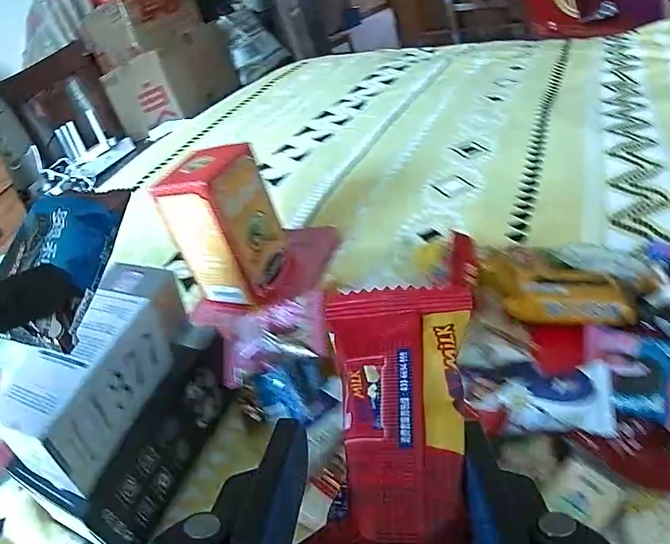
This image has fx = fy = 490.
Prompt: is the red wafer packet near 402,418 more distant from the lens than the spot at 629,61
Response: No.

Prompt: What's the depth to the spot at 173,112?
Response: 1.678 m.

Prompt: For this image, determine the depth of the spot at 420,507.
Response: 0.097 m.

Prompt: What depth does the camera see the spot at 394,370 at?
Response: 0.113 m.

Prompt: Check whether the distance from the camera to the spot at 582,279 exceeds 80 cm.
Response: No.

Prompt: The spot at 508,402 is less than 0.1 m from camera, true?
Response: No.

